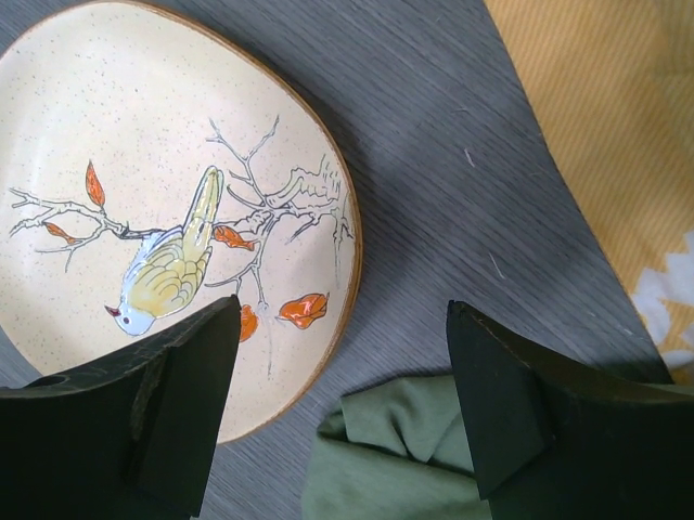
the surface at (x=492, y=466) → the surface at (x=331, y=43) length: 164 mm
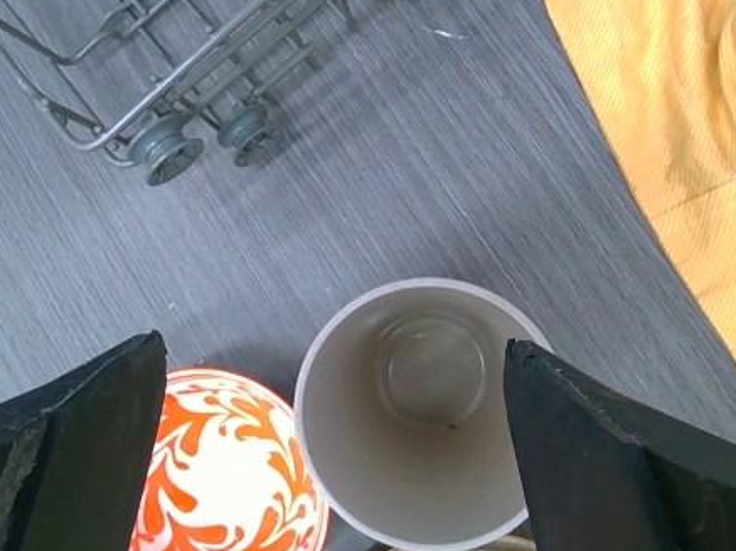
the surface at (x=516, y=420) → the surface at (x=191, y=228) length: 254 mm
